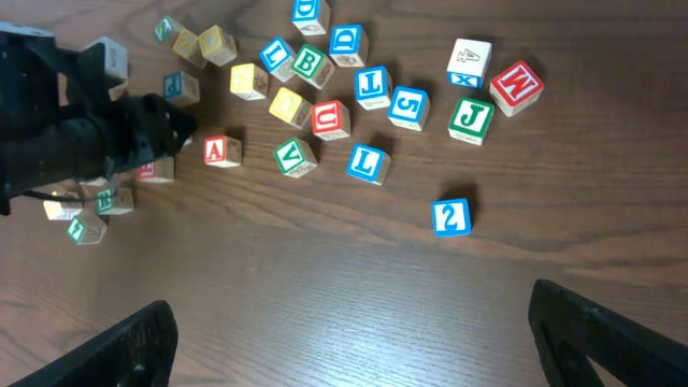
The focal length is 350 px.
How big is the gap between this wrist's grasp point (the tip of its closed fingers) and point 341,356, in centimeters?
28.5

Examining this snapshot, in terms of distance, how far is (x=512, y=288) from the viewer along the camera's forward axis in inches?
11.79

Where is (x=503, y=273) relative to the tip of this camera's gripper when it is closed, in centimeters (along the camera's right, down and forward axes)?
(14.3, 3.6, 20.8)

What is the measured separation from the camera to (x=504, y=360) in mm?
297

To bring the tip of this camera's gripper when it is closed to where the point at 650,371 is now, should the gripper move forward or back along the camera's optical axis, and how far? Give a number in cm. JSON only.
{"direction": "back", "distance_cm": 3.6}

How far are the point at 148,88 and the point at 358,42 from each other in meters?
0.32

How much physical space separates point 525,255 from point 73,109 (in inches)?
16.77

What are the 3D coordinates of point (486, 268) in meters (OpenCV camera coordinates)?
(0.129, 0.068, 0.308)

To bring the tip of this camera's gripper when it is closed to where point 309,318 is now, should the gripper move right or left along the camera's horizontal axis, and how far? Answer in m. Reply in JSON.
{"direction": "left", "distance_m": 0.033}

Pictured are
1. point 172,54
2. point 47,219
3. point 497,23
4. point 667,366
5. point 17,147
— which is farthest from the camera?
point 47,219

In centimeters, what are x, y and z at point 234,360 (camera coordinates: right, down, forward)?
(-12.0, 19.1, 39.2)

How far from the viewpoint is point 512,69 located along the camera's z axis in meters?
0.29

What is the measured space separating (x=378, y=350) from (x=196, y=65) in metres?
0.39

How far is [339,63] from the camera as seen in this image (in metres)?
0.37

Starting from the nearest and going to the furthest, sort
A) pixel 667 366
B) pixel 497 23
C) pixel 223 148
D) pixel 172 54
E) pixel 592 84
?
pixel 667 366
pixel 592 84
pixel 497 23
pixel 223 148
pixel 172 54

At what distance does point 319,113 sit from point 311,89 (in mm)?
55

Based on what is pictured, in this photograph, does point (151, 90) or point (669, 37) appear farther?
point (151, 90)

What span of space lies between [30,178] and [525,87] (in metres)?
0.40

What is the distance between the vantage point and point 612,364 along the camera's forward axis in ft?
0.22

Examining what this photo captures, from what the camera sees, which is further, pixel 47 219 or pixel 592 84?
pixel 47 219

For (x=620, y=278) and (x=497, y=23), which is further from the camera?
(x=497, y=23)

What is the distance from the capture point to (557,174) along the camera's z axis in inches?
11.60

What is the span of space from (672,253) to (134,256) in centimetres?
56.3

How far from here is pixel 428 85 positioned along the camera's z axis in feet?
1.12

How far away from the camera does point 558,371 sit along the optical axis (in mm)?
83

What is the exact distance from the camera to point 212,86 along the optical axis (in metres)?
0.44

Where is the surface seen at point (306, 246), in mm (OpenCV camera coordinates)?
(-36, 58, 372)
